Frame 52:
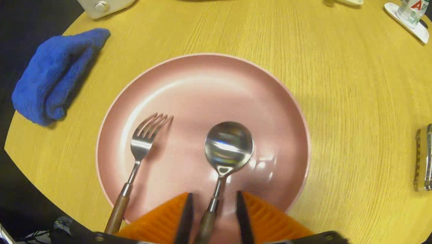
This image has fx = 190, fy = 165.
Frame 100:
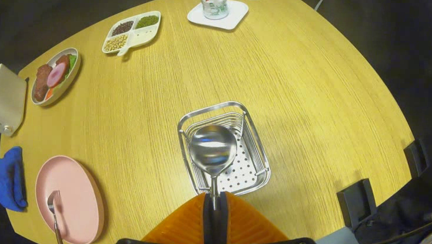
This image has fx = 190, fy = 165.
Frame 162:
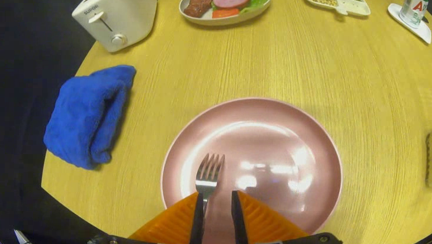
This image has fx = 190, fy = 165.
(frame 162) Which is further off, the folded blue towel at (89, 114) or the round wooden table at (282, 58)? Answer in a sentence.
As for the folded blue towel at (89, 114) and the round wooden table at (282, 58), the farther away is the round wooden table.

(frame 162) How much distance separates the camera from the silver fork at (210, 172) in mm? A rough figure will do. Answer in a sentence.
The z-distance from the camera to the silver fork at (210, 172) is 204 millimeters.

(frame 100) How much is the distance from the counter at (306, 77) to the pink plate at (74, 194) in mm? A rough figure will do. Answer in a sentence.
The distance from the counter at (306, 77) to the pink plate at (74, 194) is 507 millimeters.

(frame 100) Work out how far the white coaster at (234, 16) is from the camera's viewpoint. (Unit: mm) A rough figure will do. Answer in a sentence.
The picture puts the white coaster at (234, 16) at a depth of 397 millimeters.

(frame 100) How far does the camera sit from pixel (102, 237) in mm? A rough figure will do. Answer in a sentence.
From the lens, pixel (102, 237) is about 217 millimeters away.

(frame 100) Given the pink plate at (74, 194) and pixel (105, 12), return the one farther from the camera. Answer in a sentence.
As for the pink plate at (74, 194) and pixel (105, 12), the farther away is pixel (105, 12).

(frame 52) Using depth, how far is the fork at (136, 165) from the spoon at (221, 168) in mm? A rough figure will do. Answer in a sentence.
From the fork at (136, 165) to the spoon at (221, 168) it is 78 millimeters.

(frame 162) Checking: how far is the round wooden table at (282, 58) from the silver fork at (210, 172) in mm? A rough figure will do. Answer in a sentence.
The distance of the round wooden table at (282, 58) from the silver fork at (210, 172) is about 214 millimeters.

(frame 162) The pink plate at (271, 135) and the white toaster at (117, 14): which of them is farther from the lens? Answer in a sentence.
Comparing the pink plate at (271, 135) with the white toaster at (117, 14), the object at greater depth is the white toaster.

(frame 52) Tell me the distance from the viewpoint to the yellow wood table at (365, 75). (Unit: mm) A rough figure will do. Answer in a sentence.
The yellow wood table at (365, 75) is at a depth of 189 millimeters.

